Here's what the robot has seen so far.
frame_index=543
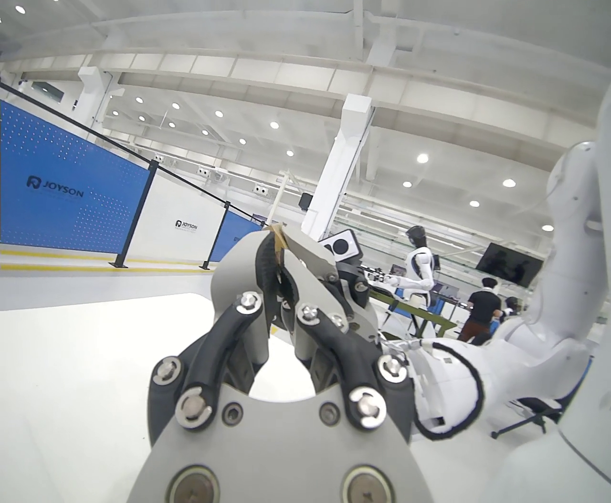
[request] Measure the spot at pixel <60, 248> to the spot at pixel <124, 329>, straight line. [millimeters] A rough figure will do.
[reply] 2086 mm
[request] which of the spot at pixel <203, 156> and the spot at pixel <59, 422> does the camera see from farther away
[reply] the spot at pixel <203, 156>
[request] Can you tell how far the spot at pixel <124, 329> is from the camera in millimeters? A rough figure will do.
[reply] 433 mm
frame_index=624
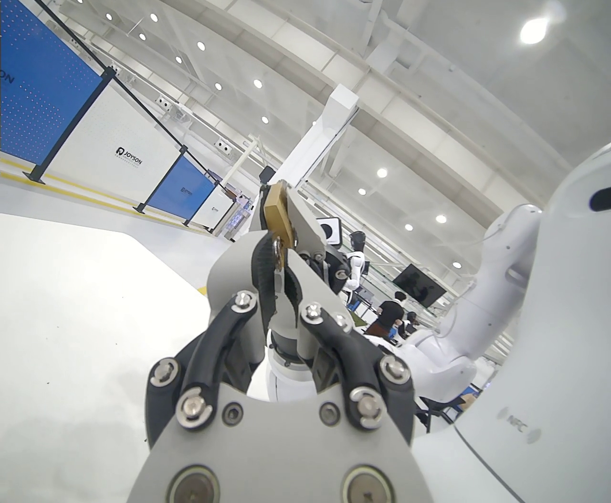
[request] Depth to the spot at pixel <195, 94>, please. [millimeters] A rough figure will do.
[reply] 5774 mm
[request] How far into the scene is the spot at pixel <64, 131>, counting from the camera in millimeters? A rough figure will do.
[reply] 1781 mm
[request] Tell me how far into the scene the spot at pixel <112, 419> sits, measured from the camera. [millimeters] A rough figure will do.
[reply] 223 mm
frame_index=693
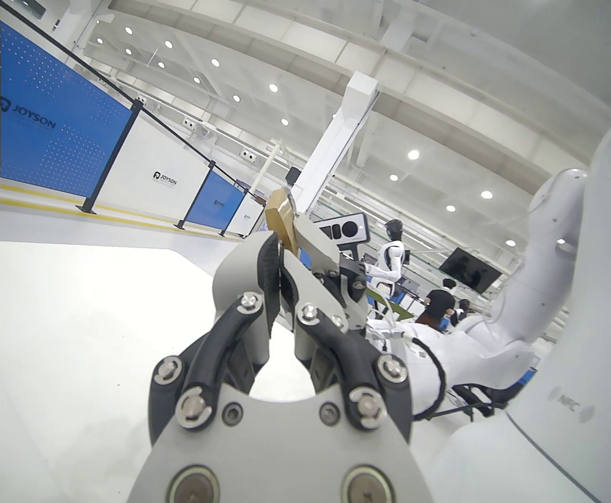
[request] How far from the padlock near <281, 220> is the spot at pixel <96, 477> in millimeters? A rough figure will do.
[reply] 259 mm
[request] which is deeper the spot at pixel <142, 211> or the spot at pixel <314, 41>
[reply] the spot at pixel <314, 41>
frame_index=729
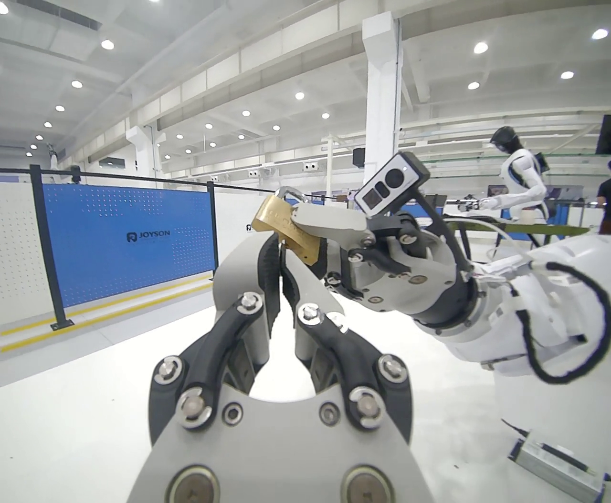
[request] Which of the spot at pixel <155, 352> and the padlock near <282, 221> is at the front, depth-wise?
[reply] the padlock near <282, 221>
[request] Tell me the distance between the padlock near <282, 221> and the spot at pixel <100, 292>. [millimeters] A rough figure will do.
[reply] 2289 mm
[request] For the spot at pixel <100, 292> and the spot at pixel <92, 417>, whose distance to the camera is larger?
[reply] the spot at pixel <100, 292>
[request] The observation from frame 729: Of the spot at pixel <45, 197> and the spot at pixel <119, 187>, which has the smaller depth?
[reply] the spot at pixel <45, 197>
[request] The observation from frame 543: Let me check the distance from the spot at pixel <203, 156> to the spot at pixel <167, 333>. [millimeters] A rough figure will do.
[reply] 7334 mm
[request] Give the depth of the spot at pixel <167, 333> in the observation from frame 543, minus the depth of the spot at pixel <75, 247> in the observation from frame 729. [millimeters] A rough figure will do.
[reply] -1161 mm
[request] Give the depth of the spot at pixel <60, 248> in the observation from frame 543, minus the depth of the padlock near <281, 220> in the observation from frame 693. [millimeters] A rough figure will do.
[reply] 1648 mm
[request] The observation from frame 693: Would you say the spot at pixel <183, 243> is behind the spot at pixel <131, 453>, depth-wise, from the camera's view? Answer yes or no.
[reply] yes
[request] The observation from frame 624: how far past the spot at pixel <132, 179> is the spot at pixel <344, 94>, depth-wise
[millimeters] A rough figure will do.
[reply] 451 mm
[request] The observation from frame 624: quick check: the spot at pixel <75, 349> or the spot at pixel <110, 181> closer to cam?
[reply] the spot at pixel <75, 349>
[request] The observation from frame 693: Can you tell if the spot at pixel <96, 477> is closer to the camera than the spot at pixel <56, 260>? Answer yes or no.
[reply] yes
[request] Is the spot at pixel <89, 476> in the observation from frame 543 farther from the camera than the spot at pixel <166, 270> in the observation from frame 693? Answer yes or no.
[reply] no
